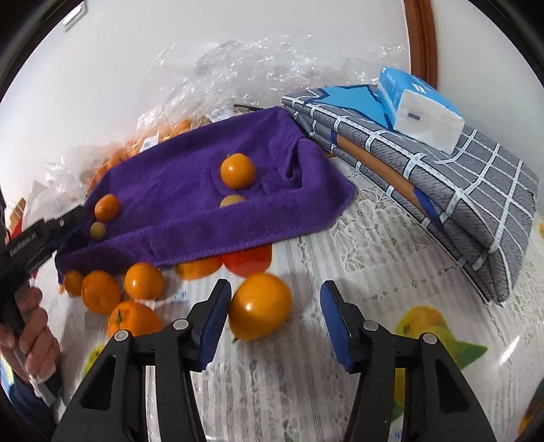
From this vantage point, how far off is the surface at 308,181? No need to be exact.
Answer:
15 centimetres
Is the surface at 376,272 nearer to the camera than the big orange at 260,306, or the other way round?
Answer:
the big orange at 260,306
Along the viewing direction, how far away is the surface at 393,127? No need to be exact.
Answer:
18 centimetres
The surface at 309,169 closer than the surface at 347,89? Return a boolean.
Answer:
true
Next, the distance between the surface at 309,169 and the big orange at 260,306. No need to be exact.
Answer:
11 centimetres
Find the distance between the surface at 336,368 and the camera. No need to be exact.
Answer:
9 centimetres
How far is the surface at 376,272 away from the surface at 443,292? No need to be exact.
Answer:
5 centimetres
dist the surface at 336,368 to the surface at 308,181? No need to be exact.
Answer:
12 centimetres
